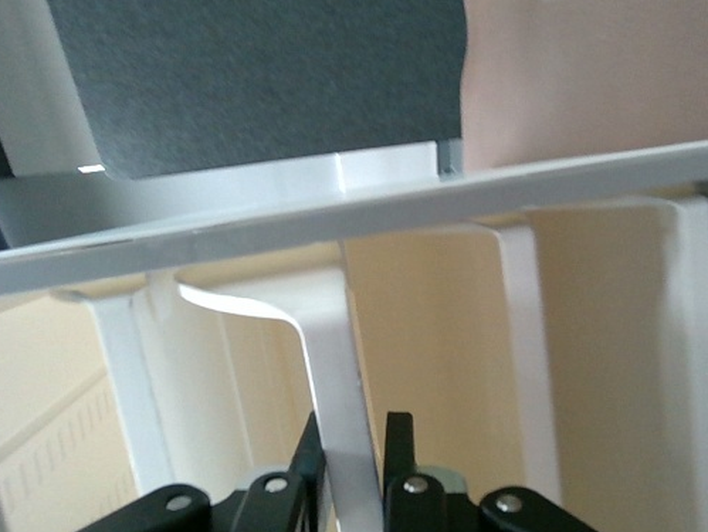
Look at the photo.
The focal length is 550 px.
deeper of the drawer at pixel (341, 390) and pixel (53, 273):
pixel (53, 273)
